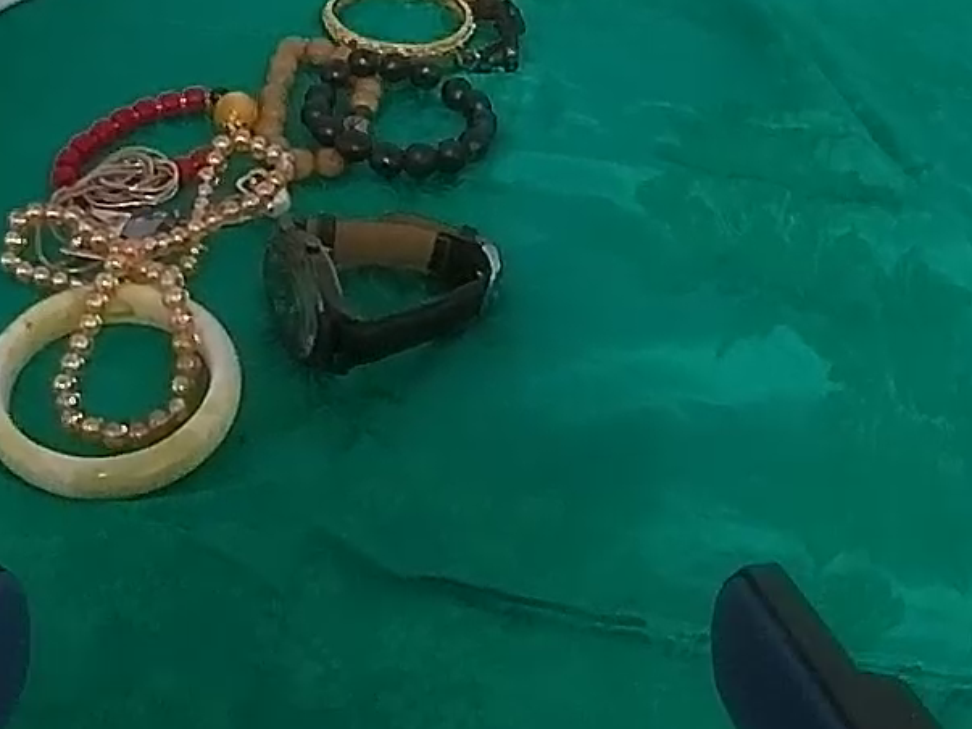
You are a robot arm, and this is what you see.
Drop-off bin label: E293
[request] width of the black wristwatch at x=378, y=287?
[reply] 71 mm
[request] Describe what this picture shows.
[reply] A wristwatch, bangles, and several beaded strings and bracelets lie on a green surface, with dark gripper fingers at the bottom edges.
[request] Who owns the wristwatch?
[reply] Can't tell from the photo.
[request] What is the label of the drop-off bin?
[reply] E293
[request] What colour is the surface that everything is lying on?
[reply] The surface is green.
